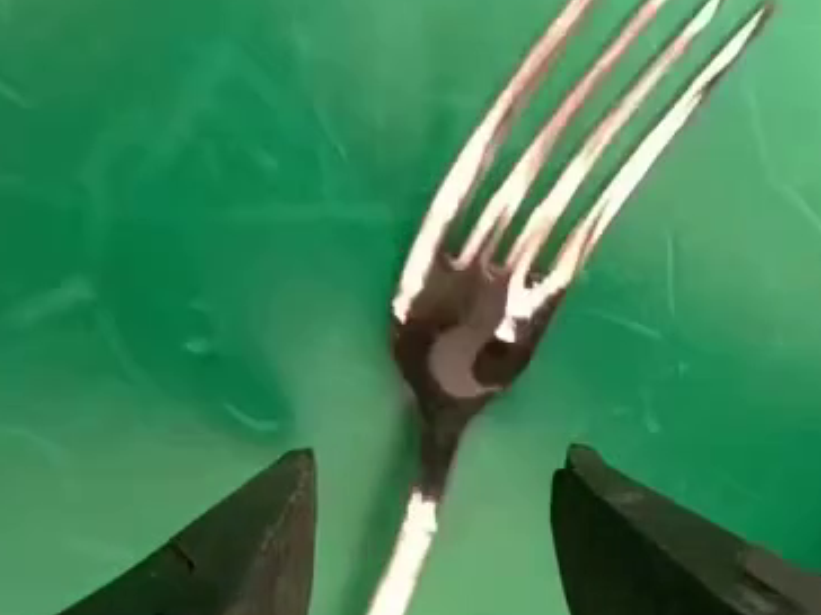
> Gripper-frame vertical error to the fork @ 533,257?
Shift 0.033 m up.
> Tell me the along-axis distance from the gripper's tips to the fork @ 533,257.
Around 0.010 m to go.
